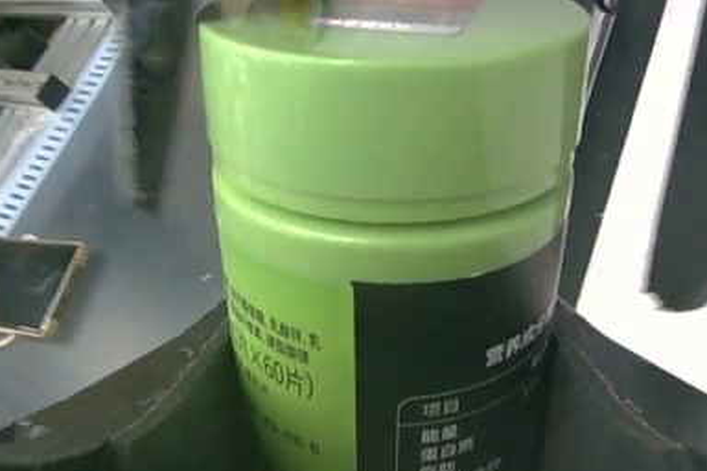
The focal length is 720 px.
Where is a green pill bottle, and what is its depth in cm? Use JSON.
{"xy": [380, 315], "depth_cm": 8.7}
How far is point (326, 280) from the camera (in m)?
0.086
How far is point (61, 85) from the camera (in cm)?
70.1
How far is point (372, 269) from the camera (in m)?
0.084
